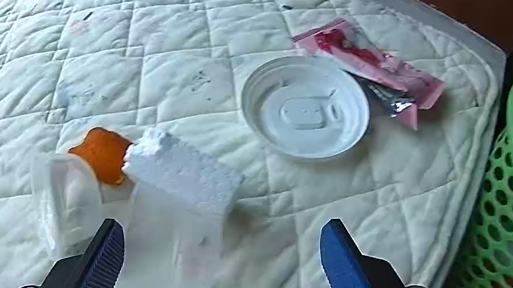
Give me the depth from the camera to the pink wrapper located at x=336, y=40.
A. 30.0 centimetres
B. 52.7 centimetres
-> A. 30.0 centimetres
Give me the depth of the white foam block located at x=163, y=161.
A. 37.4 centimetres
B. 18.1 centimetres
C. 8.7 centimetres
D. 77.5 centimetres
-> B. 18.1 centimetres
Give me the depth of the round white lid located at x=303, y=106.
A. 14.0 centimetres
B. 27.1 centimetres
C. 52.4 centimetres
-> B. 27.1 centimetres
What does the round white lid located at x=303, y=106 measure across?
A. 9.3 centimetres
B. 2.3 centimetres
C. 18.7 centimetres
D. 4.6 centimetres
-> A. 9.3 centimetres
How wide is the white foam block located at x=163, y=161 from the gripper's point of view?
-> 2.8 centimetres
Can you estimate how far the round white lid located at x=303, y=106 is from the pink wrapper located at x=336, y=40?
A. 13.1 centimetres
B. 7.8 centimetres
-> B. 7.8 centimetres
